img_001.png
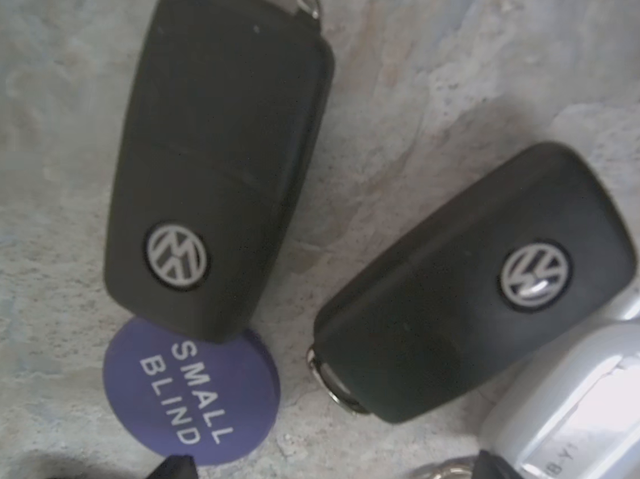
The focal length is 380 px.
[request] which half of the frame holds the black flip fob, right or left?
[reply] right
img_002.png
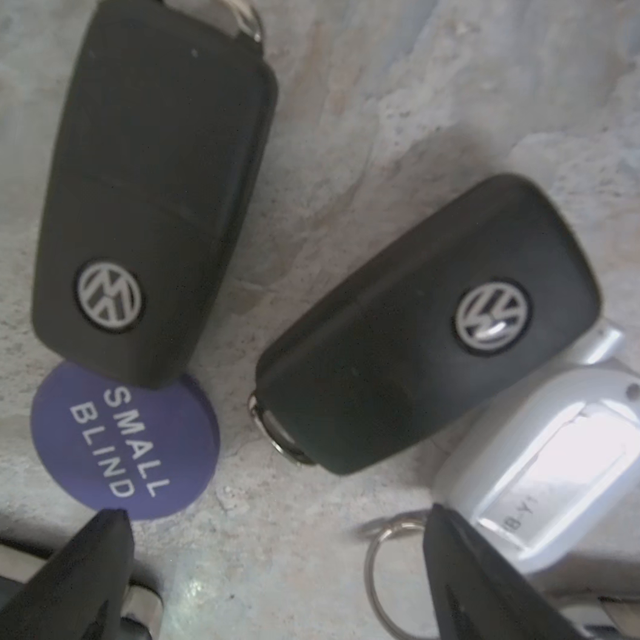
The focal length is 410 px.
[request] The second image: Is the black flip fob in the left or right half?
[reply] right
